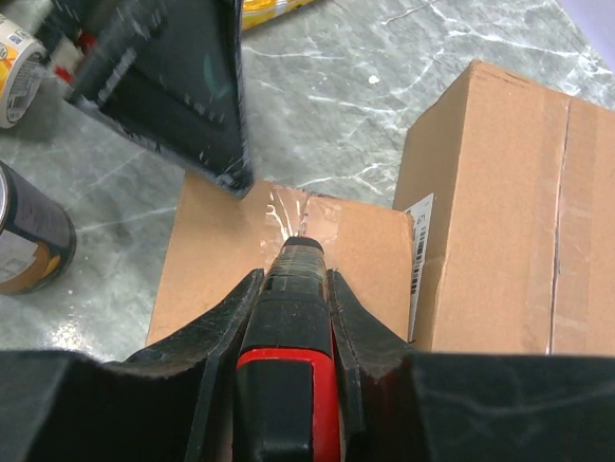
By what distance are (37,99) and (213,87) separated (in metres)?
0.241

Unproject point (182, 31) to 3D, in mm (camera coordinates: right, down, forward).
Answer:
(-45, -72, 148)

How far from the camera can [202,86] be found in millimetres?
161

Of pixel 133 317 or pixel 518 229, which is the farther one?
pixel 133 317

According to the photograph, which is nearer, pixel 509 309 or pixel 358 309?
pixel 358 309

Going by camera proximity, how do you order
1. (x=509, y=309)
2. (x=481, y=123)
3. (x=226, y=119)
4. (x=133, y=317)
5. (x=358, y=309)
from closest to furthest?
(x=358, y=309)
(x=226, y=119)
(x=509, y=309)
(x=481, y=123)
(x=133, y=317)

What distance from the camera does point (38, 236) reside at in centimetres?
24.2

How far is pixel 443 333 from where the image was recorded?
241 millimetres

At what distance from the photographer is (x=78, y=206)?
312 mm

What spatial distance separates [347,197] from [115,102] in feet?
0.786

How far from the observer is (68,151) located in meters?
0.319

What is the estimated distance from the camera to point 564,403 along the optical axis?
0.103ft

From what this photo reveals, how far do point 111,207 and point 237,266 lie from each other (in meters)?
0.145

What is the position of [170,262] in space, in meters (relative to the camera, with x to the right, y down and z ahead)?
(-0.074, 0.017, 0.225)

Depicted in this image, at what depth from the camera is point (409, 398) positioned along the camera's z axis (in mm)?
39

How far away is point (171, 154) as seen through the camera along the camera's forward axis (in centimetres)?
16.5

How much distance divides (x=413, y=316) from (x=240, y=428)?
20.3cm

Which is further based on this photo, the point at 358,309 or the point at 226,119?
the point at 226,119

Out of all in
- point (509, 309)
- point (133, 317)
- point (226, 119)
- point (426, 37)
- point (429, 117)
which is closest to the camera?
point (226, 119)

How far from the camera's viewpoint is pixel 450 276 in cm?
25.1

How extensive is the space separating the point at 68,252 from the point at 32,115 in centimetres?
11.7

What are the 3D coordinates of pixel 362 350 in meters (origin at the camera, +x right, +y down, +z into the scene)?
(0.011, 0.023, 0.081)

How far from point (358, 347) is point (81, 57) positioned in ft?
0.455
